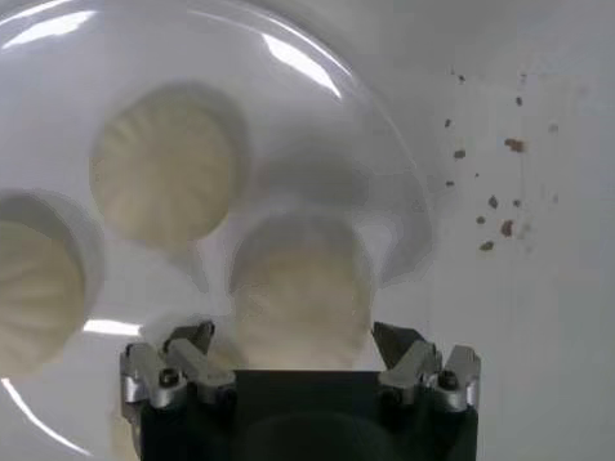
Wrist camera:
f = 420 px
Is the point at column 478, row 164 more in the foreground than the point at column 34, row 233?
A) No
B) Yes
Answer: A) No
Can you tell how far the point at column 588, row 362 is from the camera?
A) 19.1 cm
B) 11.6 cm
C) 31.4 cm
D) 51.8 cm
Answer: C) 31.4 cm
The point at column 209, row 119 is how far from the camera?
A) 23.5 cm
B) 50.0 cm
Answer: A) 23.5 cm
how far the point at column 588, row 362 from the point at column 209, row 119
A) 30.9 cm
B) 66.6 cm
Answer: A) 30.9 cm
What's the camera's distance to the point at column 62, row 334?
A) 21.0 cm
B) 14.1 cm
C) 31.4 cm
D) 46.9 cm
Answer: A) 21.0 cm
I need the actual distance from the point at column 62, row 334 to the point at column 386, row 347, not the on-screen one.
A) 73.8 cm
B) 44.8 cm
C) 16.5 cm
D) 27.2 cm
Answer: C) 16.5 cm
Distance of the point at column 78, row 152 from the lens?
A) 10.0 cm
B) 15.1 cm
C) 6.6 cm
D) 22.9 cm
Answer: D) 22.9 cm
The point at column 386, row 347 — depth?
A) 9.9 cm
B) 20.4 cm
C) 14.2 cm
D) 29.3 cm
Answer: B) 20.4 cm
